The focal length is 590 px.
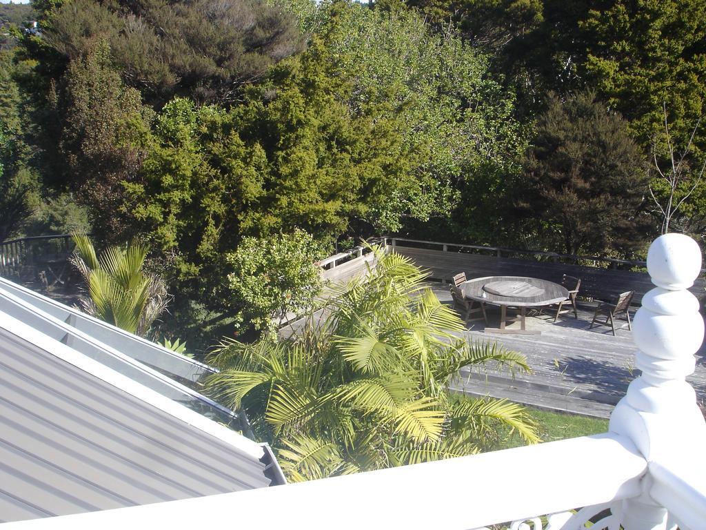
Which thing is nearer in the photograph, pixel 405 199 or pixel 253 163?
pixel 253 163

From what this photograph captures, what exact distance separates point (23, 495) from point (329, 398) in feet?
8.90

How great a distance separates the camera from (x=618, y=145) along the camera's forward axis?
12.6 meters

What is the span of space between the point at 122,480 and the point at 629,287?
12.6 m

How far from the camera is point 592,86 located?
15.8 m

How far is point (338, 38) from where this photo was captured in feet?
47.1

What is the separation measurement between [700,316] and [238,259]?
7963mm

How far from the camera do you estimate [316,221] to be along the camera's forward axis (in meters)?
10.9

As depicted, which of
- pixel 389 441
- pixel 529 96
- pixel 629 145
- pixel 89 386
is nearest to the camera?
pixel 89 386

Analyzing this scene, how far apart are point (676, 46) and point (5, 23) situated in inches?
1355

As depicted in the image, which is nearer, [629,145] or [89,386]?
[89,386]

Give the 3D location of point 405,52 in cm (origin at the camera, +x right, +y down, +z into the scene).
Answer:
(148, -596, 1672)

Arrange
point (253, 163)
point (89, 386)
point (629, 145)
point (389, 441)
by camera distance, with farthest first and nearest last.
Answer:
1. point (629, 145)
2. point (253, 163)
3. point (389, 441)
4. point (89, 386)

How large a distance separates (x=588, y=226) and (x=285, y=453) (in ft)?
34.9

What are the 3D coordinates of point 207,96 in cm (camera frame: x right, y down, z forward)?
(-364, -423, 1491)

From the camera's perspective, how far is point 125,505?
199 cm

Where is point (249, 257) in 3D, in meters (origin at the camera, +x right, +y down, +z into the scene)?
(-1.54, -0.12, 8.88)

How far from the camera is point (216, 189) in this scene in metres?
10.1

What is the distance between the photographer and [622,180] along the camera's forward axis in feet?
41.4

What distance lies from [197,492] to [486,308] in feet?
34.9

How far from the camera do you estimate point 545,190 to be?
43.1 feet

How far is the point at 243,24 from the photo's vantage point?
15383 millimetres

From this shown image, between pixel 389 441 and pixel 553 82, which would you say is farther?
pixel 553 82
